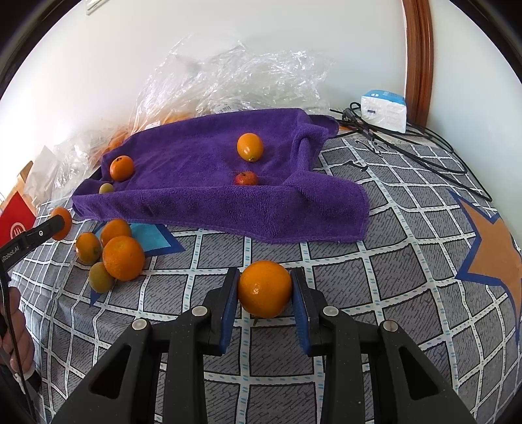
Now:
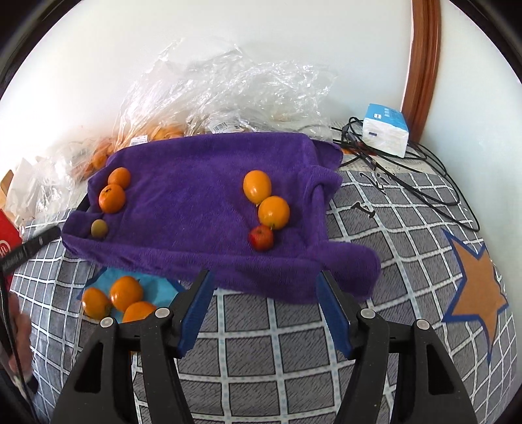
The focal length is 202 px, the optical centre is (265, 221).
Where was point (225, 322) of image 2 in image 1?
[199, 259]
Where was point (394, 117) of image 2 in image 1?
[392, 96]
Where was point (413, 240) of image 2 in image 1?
[413, 194]
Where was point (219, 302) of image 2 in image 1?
[197, 241]
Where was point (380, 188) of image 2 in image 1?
[377, 152]
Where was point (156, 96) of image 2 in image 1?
[169, 88]
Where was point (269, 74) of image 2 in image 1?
[269, 62]
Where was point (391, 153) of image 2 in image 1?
[392, 129]
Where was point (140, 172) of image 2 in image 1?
[150, 149]
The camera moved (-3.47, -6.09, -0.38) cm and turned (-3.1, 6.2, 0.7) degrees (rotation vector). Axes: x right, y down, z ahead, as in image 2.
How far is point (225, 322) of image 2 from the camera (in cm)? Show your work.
Match in image 1: (199, 259)
Lens distortion: too large to triangulate
Estimated depth ≈ 14.9 cm
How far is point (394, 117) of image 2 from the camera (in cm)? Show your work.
Match in image 1: (392, 96)
Lens distortion: too large to triangulate
Estimated depth ≈ 29.0 cm
